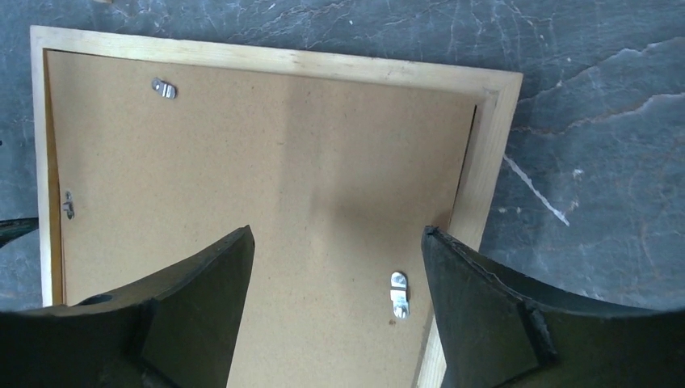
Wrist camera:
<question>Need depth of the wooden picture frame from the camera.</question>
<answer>around 14.2 cm</answer>
